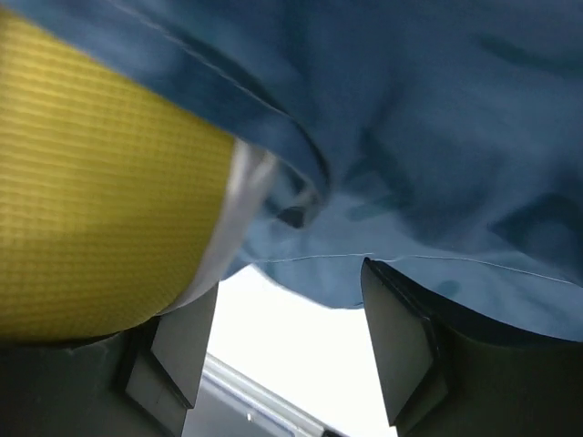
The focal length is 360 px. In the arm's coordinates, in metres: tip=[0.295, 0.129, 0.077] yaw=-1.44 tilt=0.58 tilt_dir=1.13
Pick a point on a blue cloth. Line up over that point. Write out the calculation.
Blue cloth: at (420, 118)
Where the gripper would land: (343, 192)
Offset right in the image ≈ 0.035 m
Offset up in the image ≈ 0.050 m
Image right, in the arm's axes = (cos(yaw), sin(yaw)) = (cos(-1.44), sin(-1.44)) = (0.130, -0.991)
Image up, in the arm's axes = (-sin(yaw), cos(yaw)) = (0.991, 0.130)
Move = offset right × image right + offset up × image up = 0.035 × (0.130, -0.991) + 0.050 × (0.991, 0.130) = (0.054, -0.028) m
Target = tip + move = (0.295, 0.129) + (0.054, -0.028) = (0.349, 0.101) m
Length of the move = √(0.054² + (-0.028)²) = 0.061 m
Lined up before the move (within 0.02 m)? 0.061 ≥ 0.02, so no
